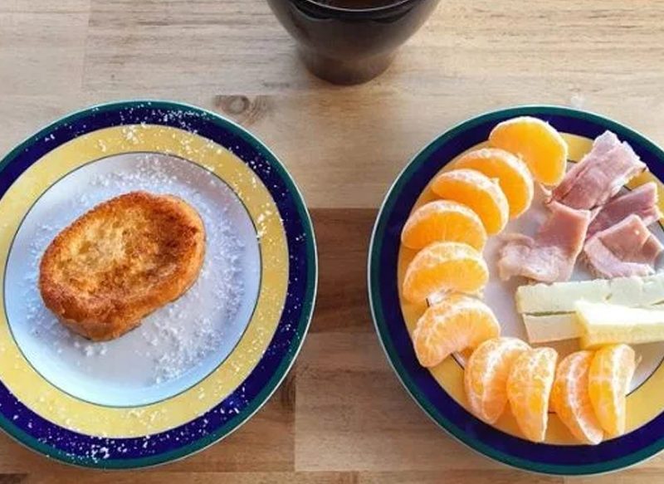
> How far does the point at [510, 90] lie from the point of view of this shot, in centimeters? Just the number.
85.3
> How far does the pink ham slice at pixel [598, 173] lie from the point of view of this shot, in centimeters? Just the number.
78.4
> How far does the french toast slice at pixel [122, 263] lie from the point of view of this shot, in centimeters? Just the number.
76.7
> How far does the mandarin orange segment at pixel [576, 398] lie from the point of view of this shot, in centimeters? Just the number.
72.5
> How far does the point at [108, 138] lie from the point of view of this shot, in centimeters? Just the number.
80.0
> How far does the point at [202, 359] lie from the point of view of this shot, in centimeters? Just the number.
75.7
